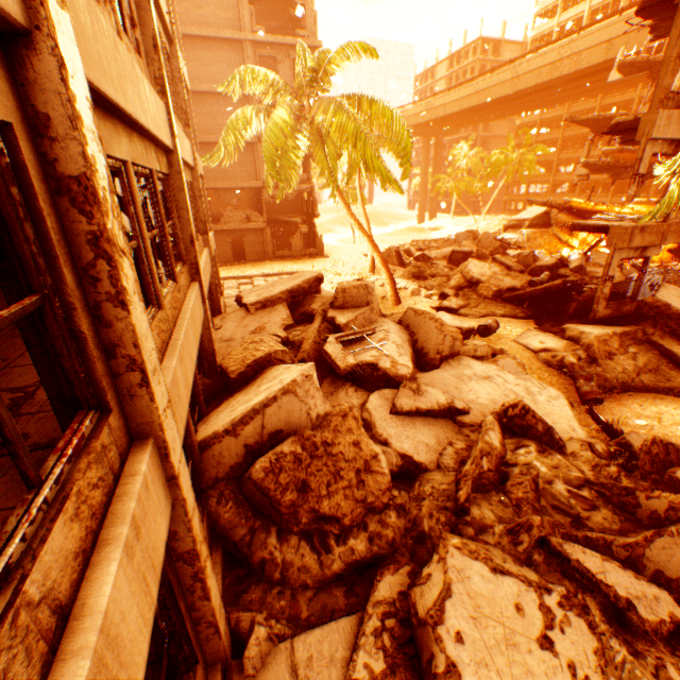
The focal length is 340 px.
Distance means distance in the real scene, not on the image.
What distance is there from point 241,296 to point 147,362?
1012 cm

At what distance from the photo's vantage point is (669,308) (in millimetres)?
10336

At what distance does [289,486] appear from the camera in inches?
179

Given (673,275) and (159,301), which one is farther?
(673,275)

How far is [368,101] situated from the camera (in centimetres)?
1362

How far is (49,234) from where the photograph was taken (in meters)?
1.73

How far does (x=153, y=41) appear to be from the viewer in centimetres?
536

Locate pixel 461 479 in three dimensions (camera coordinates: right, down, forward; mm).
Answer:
(1729, 1986, 4832)

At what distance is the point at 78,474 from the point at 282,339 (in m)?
6.43

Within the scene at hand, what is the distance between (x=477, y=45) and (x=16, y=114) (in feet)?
286

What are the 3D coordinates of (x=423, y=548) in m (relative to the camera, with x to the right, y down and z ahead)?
(1.14, 2.86, 4.66)

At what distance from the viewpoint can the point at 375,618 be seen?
4102 mm

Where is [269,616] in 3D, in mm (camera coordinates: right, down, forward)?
(-895, 3507, 4309)

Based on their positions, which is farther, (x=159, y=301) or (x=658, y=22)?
(x=658, y=22)

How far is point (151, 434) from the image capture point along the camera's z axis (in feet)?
8.23

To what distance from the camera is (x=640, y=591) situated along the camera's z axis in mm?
3920

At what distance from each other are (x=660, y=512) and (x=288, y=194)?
29217mm

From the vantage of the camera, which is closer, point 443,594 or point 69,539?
point 69,539

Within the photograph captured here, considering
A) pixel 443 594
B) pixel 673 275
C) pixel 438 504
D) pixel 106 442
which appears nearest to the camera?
pixel 106 442

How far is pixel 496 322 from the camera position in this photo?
12750 millimetres

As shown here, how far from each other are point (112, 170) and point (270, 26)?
36.2 meters

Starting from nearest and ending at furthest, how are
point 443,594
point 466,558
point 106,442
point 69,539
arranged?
point 69,539 → point 106,442 → point 443,594 → point 466,558

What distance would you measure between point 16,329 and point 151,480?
422 centimetres
